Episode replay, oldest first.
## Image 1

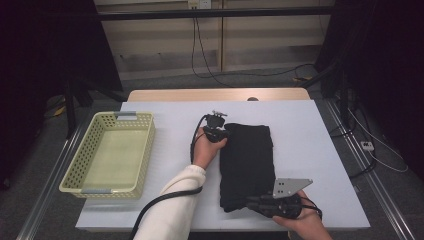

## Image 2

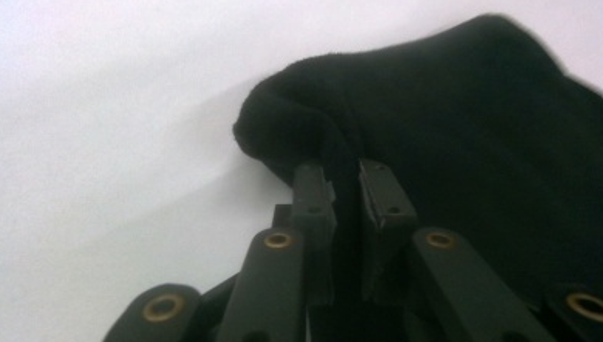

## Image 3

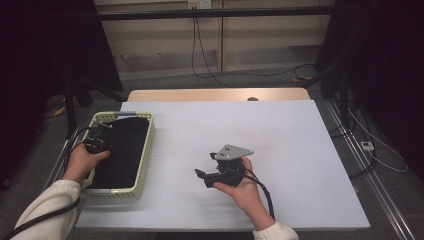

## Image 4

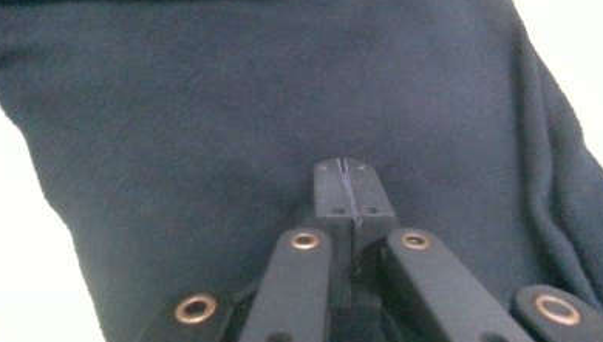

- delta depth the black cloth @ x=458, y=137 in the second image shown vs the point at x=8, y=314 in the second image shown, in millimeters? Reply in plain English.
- 68 mm behind.
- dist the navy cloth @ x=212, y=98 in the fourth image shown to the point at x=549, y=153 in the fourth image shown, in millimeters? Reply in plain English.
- I'd say 152 mm.
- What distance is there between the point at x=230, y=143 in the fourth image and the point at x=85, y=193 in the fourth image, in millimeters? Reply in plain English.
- Close to 50 mm.
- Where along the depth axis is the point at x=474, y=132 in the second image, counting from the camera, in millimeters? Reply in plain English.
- 162 mm or so.
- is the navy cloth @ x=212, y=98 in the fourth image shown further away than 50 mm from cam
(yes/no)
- yes
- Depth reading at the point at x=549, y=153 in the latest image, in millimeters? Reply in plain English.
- About 151 mm.
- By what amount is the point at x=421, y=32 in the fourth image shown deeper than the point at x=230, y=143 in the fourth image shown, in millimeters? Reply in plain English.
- My estimate is 38 mm.
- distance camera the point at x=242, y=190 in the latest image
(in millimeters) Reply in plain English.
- 119 mm or so.
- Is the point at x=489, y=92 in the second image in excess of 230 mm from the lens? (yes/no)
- no
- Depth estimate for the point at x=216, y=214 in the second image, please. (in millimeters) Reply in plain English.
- That's 114 mm.
